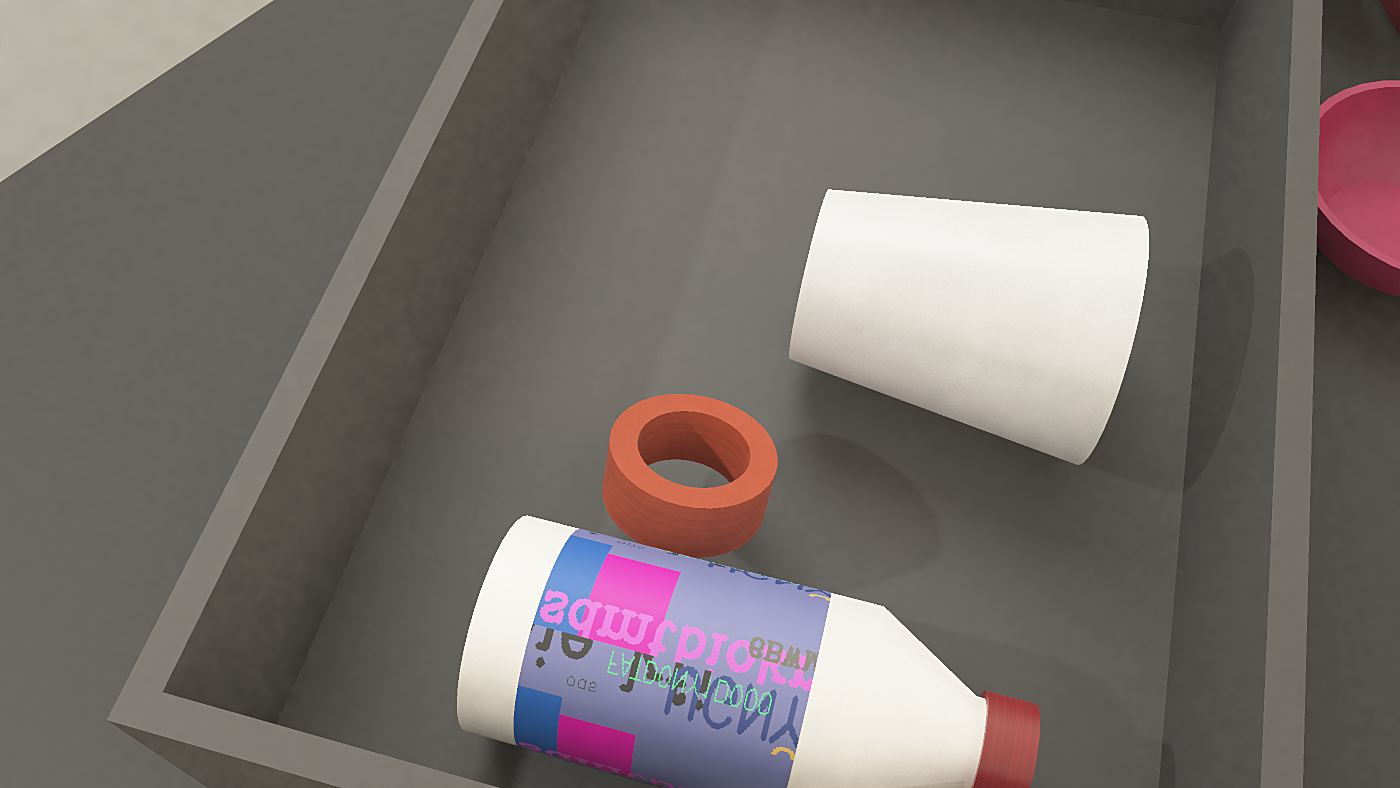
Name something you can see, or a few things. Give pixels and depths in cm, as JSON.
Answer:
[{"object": "cup", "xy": [977, 311], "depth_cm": 34.4}]

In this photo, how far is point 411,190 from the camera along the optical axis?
35.5cm

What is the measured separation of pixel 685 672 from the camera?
0.982 feet

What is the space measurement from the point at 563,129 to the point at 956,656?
9.31 inches

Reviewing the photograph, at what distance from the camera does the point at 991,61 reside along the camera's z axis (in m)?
0.480

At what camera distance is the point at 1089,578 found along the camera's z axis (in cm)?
37.4

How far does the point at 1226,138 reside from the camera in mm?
439

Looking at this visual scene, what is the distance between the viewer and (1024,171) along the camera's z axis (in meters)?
0.452

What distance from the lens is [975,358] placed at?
34.7cm

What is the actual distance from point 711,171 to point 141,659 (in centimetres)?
25.5

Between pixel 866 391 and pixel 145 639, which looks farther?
pixel 866 391

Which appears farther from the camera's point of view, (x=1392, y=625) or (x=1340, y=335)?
(x=1340, y=335)

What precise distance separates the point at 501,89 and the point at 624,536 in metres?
0.153

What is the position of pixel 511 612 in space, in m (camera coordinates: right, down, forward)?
(-0.046, 0.054, 0.306)

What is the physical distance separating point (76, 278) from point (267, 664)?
0.177 metres

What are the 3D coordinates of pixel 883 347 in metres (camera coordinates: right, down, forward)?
(0.053, -0.013, 0.355)

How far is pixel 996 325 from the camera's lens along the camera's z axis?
0.343 m

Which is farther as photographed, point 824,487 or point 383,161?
point 383,161
